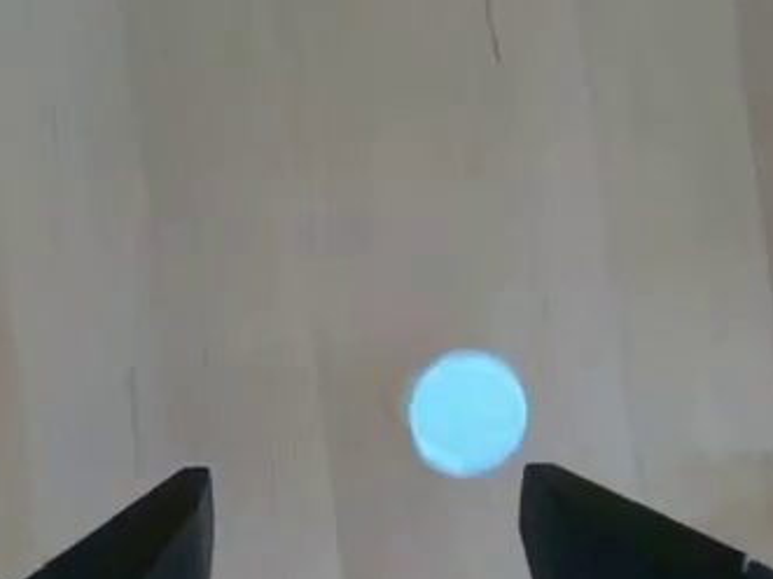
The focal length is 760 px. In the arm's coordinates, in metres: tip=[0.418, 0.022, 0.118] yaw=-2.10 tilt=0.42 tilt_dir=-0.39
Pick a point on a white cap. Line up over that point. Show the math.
White cap: at (470, 412)
Spot straight below the gripper: (356, 451)
Gap right in the image: about 0.024 m
Gap up in the image: about 0.012 m
Image right, in the arm's axes = (cos(yaw), sin(yaw)) = (cos(-2.10), sin(-2.10)) = (-0.505, -0.863)
Image up, in the arm's axes = (-sin(yaw), cos(yaw)) = (0.863, -0.505)
Move = gap right * image right + gap up * image up = 0.024 * (-0.505, -0.863) + 0.012 * (0.863, -0.505) = (-0.002, -0.027) m
New position = tip + move = (0.418, 0.022) + (-0.002, -0.027) = (0.416, -0.005) m
Distance to move = sqrt((-0.002)^2 + (-0.027)^2) = 0.027 m
Already lined up (within 0.02 m)? 0.027 >= 0.02, so no
